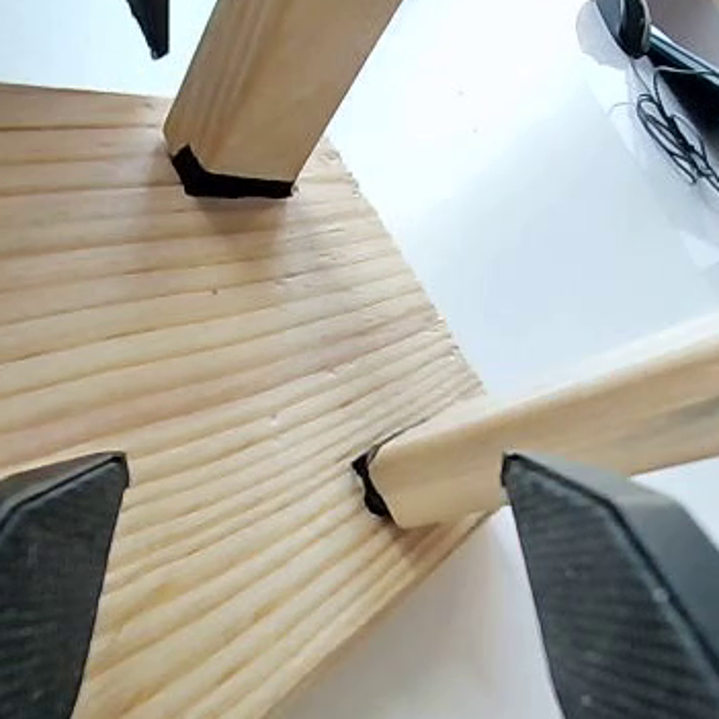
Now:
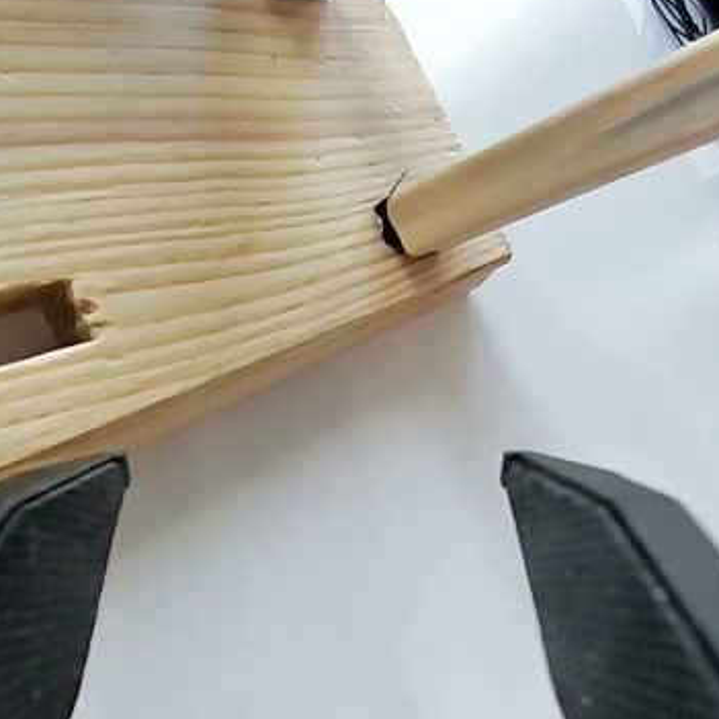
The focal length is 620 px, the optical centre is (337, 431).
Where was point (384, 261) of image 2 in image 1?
[368, 541]
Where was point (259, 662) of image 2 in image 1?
out of view
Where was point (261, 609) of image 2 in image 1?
out of view
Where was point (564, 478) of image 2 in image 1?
on the gripper
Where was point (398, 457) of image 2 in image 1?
out of view
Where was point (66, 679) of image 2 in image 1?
on the gripper
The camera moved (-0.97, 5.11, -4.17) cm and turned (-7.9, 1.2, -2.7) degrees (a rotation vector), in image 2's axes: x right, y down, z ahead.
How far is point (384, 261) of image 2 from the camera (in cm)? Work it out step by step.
In image 1: (368, 541)
Lens distortion: small
With the camera's turn undone = (368, 541) rotated by (7.9, -1.2, 2.7) degrees = (351, 455)
Parallax in y = 455 - 261 = 194 px
Pixels from centre = 455 - 431 = 24 px
Depth = (focal length × move down - pixels from centre × move ahead) / parallax = (620 × 5.11 - 24 × (-4.17)) / 194 = (3168.2 - (-100.08)) / 194 = 3268.28 / 194 = 16.8 cm
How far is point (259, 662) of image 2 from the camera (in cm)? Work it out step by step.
In image 1: out of view, so can't triangulate
Estimated depth ≈ 13.4 cm
